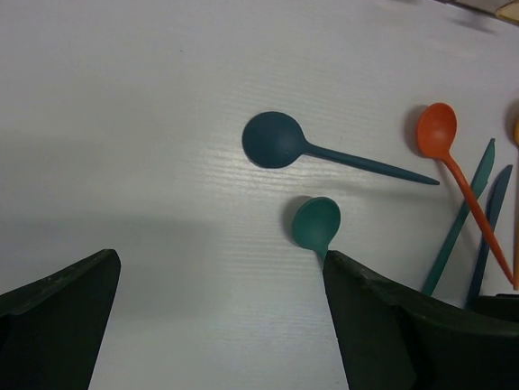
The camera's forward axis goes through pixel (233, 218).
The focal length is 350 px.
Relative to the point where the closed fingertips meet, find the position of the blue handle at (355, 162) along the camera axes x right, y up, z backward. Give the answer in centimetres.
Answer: (10.3, 6.2, -13.1)
